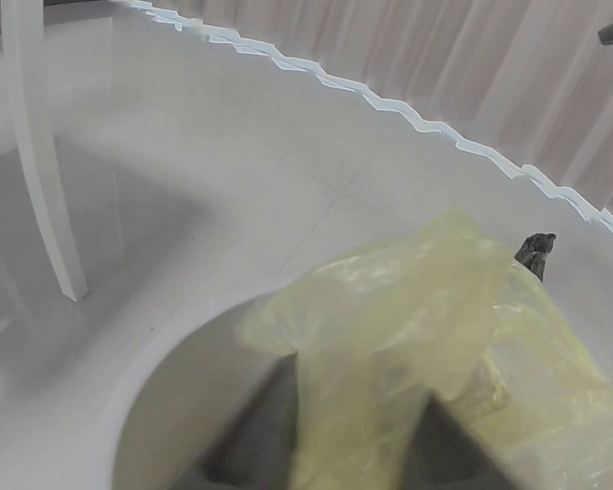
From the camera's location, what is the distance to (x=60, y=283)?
1.213 ft

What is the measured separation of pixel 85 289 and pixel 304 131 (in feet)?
2.195

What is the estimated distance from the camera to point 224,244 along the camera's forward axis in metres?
0.531

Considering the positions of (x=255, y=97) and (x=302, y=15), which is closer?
(x=255, y=97)

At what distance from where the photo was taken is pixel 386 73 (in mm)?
1128

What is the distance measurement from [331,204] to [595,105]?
3.383 feet

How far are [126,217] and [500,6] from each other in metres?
1.230

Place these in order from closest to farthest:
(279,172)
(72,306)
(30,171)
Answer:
(30,171)
(72,306)
(279,172)

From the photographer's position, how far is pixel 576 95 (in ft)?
2.848

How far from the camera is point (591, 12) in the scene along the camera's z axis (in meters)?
0.693

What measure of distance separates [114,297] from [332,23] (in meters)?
1.222

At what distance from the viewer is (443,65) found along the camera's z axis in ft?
3.362

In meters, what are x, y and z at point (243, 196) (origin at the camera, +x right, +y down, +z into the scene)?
(-0.118, -0.088, 0.624)

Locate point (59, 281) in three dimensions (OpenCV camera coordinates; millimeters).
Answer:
(-303, 55, 370)

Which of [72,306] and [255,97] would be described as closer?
[72,306]

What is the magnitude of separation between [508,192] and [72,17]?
193.5cm

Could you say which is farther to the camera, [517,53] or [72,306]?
[517,53]

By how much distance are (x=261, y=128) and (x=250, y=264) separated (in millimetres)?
448

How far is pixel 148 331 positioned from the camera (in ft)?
1.318

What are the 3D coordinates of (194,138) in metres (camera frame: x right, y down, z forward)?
(-0.255, -0.233, 0.716)

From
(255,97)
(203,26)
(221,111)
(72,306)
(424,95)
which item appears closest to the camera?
(72,306)

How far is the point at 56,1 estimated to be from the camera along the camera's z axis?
118.2 cm

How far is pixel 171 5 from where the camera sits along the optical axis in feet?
4.414
